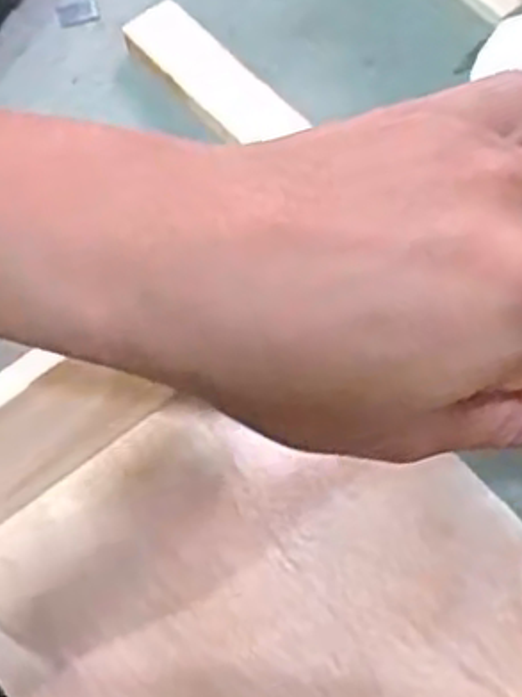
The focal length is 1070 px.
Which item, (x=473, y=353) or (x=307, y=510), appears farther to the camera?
(x=307, y=510)

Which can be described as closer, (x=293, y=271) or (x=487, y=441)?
(x=293, y=271)

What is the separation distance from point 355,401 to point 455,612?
0.615 ft

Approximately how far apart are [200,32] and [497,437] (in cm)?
35.4

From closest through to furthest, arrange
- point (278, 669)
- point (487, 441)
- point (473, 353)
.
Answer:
1. point (473, 353)
2. point (487, 441)
3. point (278, 669)

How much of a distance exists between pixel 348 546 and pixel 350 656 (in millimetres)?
44

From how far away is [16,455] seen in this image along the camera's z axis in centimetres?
41.5

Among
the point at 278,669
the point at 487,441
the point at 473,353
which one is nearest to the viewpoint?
the point at 473,353

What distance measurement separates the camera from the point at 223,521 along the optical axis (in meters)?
0.43

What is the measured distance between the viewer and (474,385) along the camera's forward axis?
0.785 feet

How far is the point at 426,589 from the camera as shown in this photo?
40.7 centimetres

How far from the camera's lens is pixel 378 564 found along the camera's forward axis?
1.358 feet

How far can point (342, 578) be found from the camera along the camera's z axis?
0.41 m

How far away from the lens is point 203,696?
15.56 inches

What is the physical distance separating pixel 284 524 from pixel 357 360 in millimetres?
201

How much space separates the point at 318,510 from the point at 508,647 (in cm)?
9.2

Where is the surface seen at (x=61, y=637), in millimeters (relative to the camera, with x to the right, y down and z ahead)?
(-75, 110, 413)

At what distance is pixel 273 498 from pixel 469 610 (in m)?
0.09

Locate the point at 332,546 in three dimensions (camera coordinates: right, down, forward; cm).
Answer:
(2.8, 7.8, 41.9)

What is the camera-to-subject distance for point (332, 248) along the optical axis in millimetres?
236

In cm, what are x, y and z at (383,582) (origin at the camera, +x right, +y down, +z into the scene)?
(4.8, 9.1, 41.0)

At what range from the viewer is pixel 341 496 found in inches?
16.89
